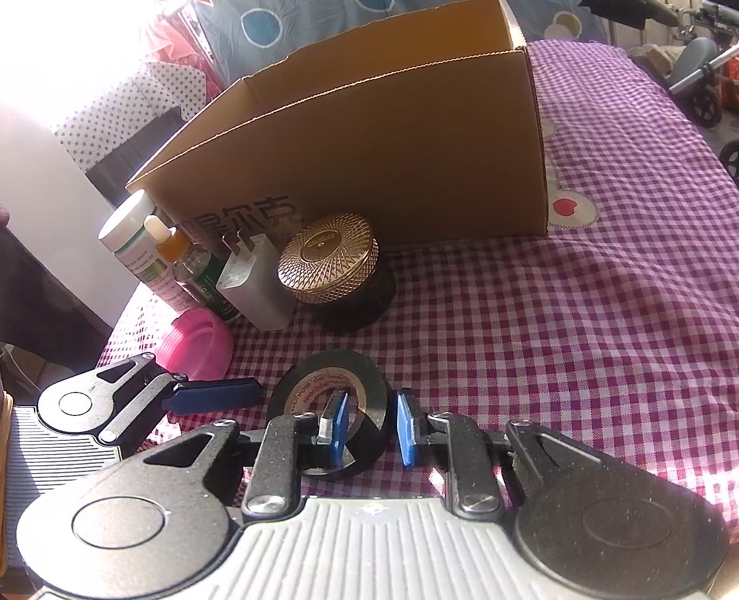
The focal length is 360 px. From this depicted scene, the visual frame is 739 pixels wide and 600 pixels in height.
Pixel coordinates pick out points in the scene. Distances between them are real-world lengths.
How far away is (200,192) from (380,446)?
0.653ft

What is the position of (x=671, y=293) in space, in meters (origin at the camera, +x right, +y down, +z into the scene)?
(0.139, -0.004, 0.126)

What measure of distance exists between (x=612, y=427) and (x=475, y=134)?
138 millimetres

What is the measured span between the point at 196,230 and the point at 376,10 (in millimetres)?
1371

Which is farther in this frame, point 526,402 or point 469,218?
point 469,218

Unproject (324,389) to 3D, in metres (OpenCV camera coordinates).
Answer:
(-0.020, 0.040, 0.158)

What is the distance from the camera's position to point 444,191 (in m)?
0.180

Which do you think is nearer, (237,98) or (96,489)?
(96,489)

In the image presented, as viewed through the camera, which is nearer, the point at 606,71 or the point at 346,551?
the point at 346,551

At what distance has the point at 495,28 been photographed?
23.8cm

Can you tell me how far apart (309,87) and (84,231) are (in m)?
0.810

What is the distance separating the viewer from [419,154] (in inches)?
6.48

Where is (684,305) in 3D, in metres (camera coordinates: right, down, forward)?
(0.143, 0.001, 0.120)

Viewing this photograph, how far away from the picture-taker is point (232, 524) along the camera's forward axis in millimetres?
52

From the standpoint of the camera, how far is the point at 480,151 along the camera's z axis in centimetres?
15.4

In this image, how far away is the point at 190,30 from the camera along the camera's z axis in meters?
1.249

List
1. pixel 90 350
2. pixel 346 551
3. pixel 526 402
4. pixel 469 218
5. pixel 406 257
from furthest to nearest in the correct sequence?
pixel 90 350, pixel 406 257, pixel 469 218, pixel 526 402, pixel 346 551

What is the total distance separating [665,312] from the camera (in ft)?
0.411

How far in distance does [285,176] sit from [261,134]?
0.031 metres

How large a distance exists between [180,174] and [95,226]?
33.56 inches

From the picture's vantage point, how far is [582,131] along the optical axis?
8.99 inches

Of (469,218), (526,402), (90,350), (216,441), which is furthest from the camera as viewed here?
(90,350)

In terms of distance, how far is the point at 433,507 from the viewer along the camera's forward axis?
0.059m
